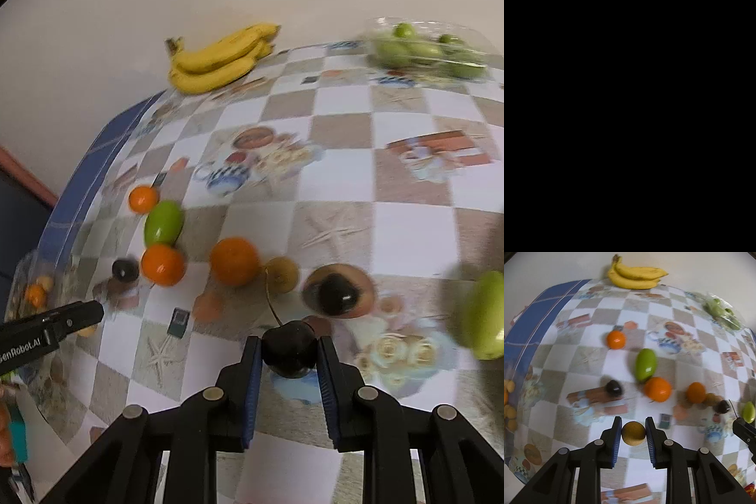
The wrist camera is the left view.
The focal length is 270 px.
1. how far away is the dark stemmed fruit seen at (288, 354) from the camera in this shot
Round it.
around 11 centimeters
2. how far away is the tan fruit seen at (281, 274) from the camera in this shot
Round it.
around 18 centimeters
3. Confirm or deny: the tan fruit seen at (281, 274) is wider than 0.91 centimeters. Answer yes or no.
yes
